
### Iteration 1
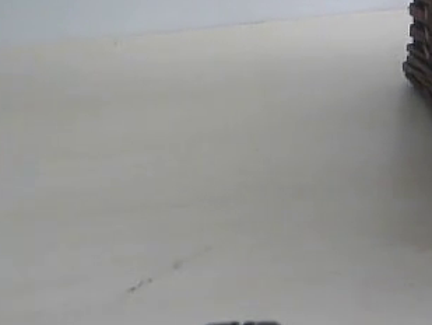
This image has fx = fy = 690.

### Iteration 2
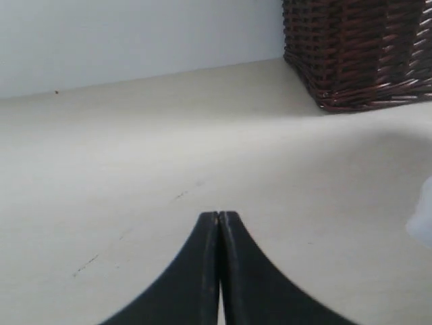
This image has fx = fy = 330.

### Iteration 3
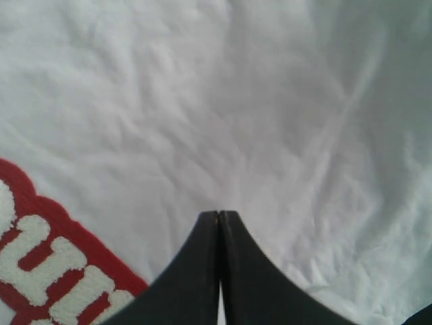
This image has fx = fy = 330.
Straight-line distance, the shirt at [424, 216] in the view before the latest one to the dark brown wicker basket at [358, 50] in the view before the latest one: 21.9 centimetres.
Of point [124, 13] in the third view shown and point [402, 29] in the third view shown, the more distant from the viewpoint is point [402, 29] in the third view shown.
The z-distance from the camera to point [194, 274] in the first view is 38.6 centimetres.
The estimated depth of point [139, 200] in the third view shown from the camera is 21.4 centimetres.
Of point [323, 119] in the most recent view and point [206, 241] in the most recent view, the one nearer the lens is point [206, 241] in the most recent view.
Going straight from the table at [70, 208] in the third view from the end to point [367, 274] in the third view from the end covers 19.4 centimetres.
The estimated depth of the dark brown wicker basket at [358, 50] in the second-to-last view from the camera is 43.0 centimetres.
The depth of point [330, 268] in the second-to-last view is 28.9 centimetres.
